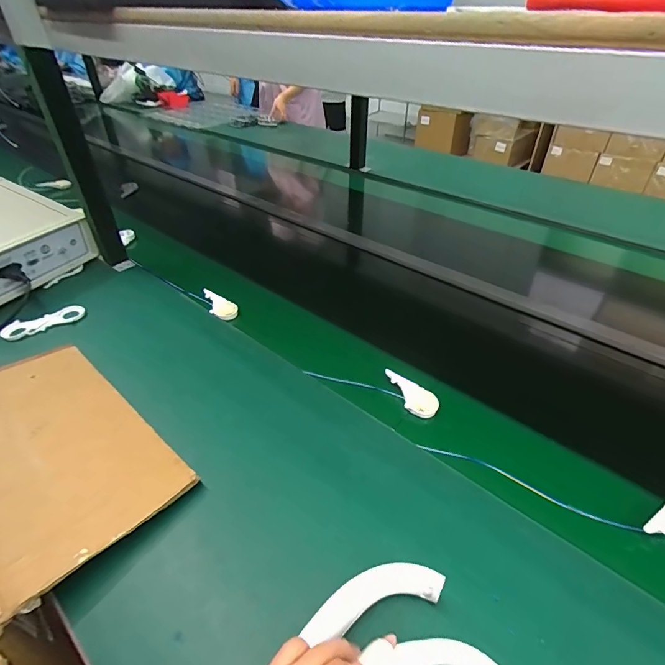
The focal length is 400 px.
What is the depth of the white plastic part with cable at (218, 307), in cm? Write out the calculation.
Edge pixels: (203, 292), (238, 312)
Physical size ≈ 7.7 cm
Apparent size = √((238 − 203)² + (312 − 292)²) = 40 px
Distance from the camera = focal length × physical size / apparent size = 400 × 7.7 / 40 = 77.0 cm
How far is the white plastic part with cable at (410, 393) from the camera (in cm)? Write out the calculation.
Edge pixels: (385, 374), (439, 403)
Physical size ≈ 9.2 cm
Apparent size = √((439 − 385)² + (403 − 374)²) = 61 px
Distance from the camera = focal length × physical size / apparent size = 400 × 9.2 / 61 = 60.3 cm
